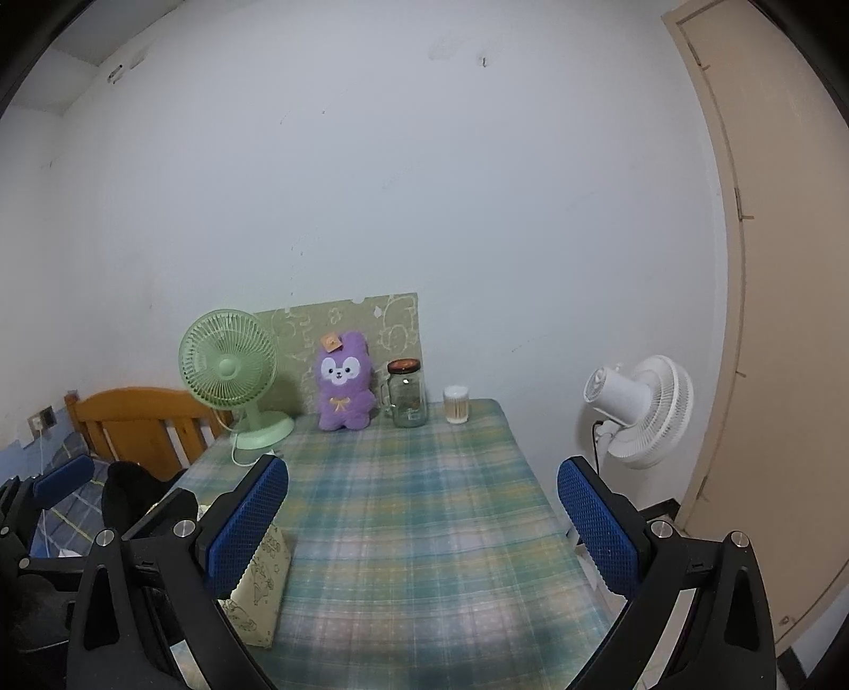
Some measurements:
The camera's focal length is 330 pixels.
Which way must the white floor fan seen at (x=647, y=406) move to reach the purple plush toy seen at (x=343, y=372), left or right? left
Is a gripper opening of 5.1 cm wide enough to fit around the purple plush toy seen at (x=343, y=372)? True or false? false
